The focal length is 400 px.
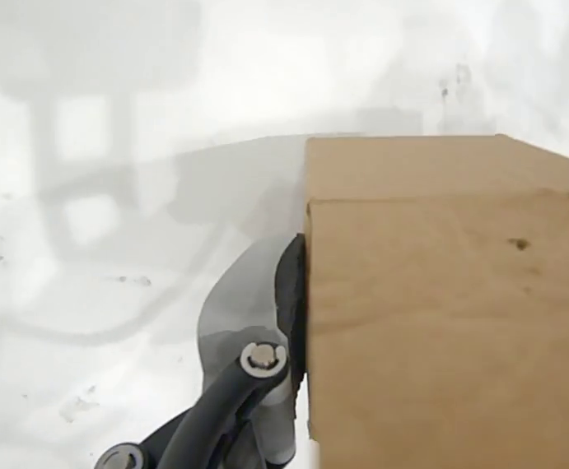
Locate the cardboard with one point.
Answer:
[538,405]

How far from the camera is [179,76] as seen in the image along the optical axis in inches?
6.09

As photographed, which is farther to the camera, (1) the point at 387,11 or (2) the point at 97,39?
(1) the point at 387,11

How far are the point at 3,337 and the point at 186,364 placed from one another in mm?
75

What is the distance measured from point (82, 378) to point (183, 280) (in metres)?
0.061

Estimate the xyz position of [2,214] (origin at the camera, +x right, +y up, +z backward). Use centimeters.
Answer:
(-9.9, 0.7, -14.2)

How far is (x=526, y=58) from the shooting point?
0.228 m

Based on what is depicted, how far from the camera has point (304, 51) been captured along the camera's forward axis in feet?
0.565

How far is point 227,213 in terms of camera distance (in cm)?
17.7

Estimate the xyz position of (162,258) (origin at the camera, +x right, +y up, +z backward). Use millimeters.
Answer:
(-52, -10, -171)

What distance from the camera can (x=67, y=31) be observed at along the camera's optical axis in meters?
0.137

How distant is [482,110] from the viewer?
0.225 m

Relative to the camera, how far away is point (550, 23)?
9.00 inches

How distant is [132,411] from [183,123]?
134 millimetres

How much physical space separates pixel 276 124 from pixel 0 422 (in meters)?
0.171

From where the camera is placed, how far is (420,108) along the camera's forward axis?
0.674 ft

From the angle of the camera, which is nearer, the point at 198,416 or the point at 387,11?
the point at 198,416

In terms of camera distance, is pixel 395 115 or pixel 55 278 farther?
pixel 395 115
